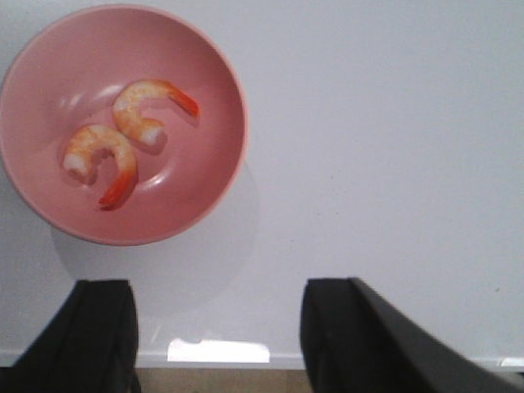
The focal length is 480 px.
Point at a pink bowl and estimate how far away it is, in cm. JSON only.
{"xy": [64, 83], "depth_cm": 30.2}
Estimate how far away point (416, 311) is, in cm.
34.0
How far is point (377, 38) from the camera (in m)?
0.37
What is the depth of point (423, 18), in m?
0.38
